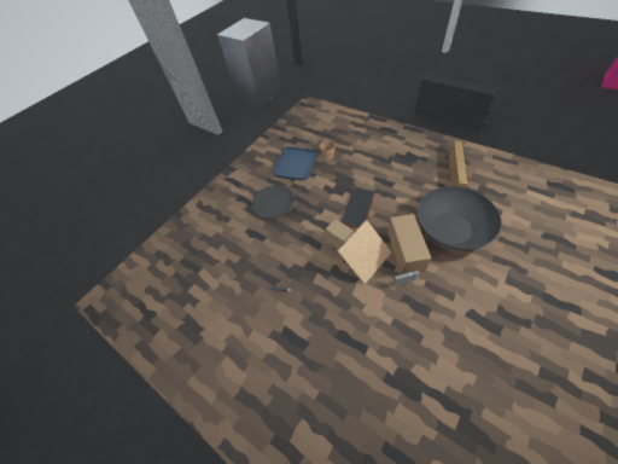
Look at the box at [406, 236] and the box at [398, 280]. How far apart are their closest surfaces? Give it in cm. 1 centimeter
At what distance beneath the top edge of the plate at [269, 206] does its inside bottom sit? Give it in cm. 1 centimeter
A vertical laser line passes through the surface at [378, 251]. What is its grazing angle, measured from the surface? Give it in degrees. 50 deg
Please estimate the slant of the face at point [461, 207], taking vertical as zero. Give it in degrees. 52 deg
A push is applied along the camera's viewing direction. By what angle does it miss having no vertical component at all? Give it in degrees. 55 deg
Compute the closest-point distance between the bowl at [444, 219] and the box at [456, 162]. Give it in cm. 2 centimeters
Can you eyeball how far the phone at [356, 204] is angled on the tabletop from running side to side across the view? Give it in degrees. 70 deg
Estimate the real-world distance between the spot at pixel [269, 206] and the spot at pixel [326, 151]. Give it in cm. 27 centimeters
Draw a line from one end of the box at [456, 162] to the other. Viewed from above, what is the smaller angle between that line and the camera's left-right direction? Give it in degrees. 79 deg
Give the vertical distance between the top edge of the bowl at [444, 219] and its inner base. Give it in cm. 6 centimeters
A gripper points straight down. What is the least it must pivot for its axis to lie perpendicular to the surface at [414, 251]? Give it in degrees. 0 deg
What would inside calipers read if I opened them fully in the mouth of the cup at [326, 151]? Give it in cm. 5 centimeters
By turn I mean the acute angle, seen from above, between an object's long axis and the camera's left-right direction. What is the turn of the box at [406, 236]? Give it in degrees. 84 deg
